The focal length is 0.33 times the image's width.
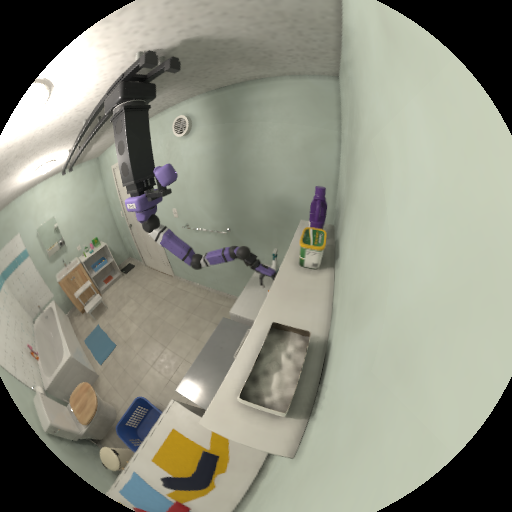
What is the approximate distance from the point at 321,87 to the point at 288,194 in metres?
0.89

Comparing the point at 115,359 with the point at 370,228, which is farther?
the point at 115,359

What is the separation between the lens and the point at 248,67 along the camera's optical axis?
590 mm

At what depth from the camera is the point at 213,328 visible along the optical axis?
192.6cm

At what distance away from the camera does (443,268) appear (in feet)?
0.22

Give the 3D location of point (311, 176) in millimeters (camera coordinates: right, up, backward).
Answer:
(404, 579, -1104)

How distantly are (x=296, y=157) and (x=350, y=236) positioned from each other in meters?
0.88

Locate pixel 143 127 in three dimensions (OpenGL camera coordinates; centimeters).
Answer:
(-56.1, 64.1, -54.4)

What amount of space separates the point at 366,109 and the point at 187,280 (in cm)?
279.6

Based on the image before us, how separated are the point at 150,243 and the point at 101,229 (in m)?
1.41

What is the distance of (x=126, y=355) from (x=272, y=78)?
3192 millimetres

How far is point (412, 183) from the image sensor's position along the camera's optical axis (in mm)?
115

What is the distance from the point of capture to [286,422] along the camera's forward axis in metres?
0.26

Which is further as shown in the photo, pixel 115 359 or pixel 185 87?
pixel 115 359

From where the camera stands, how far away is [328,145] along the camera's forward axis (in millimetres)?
925

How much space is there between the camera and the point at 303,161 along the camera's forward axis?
1.06m

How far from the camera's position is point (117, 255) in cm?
289.9

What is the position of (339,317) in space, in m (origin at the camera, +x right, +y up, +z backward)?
(0.219, -0.161, -0.390)

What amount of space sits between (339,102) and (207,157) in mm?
1165

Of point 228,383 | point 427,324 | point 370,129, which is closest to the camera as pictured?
point 427,324

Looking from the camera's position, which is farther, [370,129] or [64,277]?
[64,277]

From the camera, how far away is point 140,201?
0.69m

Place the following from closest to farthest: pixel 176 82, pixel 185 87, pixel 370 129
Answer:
pixel 370 129
pixel 176 82
pixel 185 87
